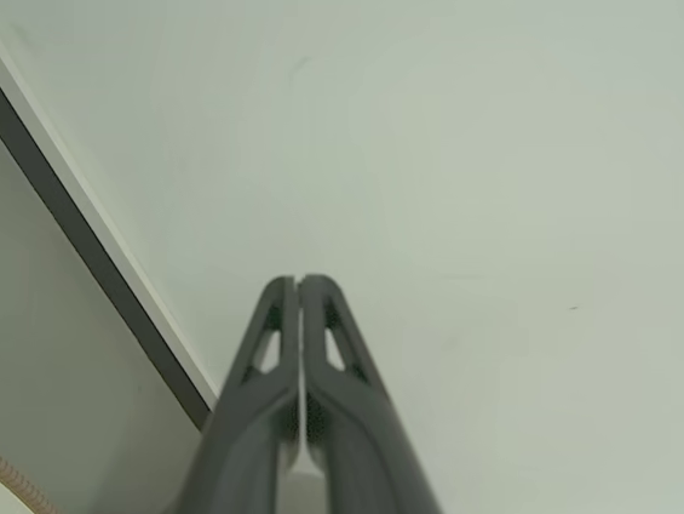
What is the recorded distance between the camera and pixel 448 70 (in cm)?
62.8

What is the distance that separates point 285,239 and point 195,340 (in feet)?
0.776

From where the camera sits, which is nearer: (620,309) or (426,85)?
(426,85)

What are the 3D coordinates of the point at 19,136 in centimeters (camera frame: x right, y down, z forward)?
(-39.3, -14.8, 68.5)

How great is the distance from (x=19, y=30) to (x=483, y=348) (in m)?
0.711

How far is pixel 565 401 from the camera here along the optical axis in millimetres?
899

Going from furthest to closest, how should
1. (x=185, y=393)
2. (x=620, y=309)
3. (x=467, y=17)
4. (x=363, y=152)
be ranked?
(x=185, y=393) > (x=620, y=309) > (x=363, y=152) > (x=467, y=17)

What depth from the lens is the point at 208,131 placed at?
680 millimetres

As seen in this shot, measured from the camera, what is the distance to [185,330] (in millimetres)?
864

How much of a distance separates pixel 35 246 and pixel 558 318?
68.8 centimetres

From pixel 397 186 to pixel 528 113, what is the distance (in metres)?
0.162

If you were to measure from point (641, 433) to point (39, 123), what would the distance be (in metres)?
0.951

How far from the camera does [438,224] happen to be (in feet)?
2.420

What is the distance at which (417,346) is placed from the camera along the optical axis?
85.4cm

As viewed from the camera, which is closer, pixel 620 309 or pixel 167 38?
pixel 167 38

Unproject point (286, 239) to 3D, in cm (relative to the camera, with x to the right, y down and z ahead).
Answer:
(-7.1, -2.3, 76.2)

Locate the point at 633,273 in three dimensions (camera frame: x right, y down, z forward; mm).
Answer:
(362, 20, 763)

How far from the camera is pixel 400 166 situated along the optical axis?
27.37 inches

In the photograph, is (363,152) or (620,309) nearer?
(363,152)

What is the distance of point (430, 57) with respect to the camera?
0.621m

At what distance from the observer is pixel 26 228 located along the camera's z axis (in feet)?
2.321

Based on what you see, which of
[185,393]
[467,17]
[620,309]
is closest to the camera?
[467,17]

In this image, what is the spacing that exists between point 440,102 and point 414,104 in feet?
0.089
